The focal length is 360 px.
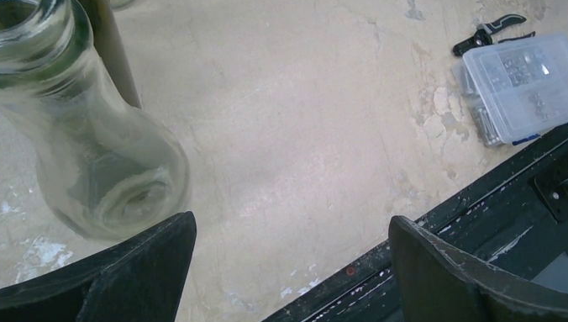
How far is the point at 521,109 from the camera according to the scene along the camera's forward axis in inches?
18.19

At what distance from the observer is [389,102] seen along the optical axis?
1.517ft

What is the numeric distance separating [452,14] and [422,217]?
0.32m

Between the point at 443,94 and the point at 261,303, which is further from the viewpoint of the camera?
the point at 443,94

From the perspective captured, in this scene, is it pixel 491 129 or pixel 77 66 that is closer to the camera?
pixel 77 66

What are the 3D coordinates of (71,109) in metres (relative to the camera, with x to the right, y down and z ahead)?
(-0.061, -0.015, 0.108)

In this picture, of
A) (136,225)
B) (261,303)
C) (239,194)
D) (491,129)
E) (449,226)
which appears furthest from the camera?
(491,129)

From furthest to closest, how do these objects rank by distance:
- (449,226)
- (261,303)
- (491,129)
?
1. (491,129)
2. (449,226)
3. (261,303)

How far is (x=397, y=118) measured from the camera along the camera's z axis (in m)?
0.46

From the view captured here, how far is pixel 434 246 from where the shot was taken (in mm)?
100

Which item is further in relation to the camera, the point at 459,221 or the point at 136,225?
the point at 459,221

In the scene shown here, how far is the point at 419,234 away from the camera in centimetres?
11.0

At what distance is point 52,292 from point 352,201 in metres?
0.36

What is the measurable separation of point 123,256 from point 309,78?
0.38 metres

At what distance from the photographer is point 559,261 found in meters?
0.45

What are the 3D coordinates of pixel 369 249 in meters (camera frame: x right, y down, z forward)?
(0.096, 0.099, 0.401)

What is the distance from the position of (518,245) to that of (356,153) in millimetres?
242

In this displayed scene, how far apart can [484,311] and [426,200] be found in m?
0.39

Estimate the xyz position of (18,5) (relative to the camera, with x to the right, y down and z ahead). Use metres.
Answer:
(-0.060, -0.035, 0.086)

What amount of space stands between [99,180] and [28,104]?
0.07 meters

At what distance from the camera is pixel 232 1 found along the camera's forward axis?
44.9 cm

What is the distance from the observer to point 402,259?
0.407 feet

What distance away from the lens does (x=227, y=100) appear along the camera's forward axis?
411 millimetres
